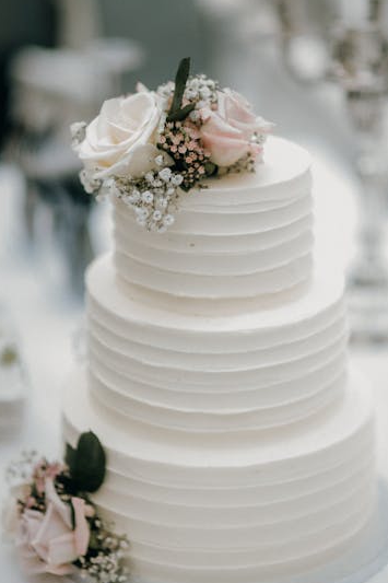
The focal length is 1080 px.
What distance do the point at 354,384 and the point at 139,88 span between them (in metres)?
0.76

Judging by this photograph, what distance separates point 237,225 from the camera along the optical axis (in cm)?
191

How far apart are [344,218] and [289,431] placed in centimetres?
181

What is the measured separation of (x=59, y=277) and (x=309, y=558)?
1.61 metres

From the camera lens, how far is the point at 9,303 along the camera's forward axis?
3252 millimetres

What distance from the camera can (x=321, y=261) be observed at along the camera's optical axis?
7.33 ft

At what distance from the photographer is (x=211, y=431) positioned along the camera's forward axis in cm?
196

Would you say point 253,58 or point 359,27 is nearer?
point 359,27

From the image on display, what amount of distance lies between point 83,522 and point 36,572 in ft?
0.50

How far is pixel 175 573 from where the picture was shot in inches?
79.6

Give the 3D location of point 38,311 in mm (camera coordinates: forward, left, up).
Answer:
(3212, 458, -58)

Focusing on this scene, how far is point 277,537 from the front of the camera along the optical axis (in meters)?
2.00

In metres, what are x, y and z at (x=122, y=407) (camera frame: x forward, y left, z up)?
(2.05, 0.13, -0.22)

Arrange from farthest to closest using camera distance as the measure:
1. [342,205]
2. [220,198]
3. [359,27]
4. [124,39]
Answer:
[124,39] → [342,205] → [359,27] → [220,198]

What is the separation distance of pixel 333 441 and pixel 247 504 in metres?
0.20

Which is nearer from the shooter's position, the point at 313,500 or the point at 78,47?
the point at 313,500

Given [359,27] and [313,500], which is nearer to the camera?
[313,500]

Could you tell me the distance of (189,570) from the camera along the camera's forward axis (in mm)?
2008

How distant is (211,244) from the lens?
75.0 inches

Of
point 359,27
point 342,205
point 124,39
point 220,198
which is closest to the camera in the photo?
point 220,198

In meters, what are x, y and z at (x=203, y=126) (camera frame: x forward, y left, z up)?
(1.91, -0.02, 0.29)

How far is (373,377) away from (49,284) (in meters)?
1.10

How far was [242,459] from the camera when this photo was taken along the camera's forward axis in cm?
195
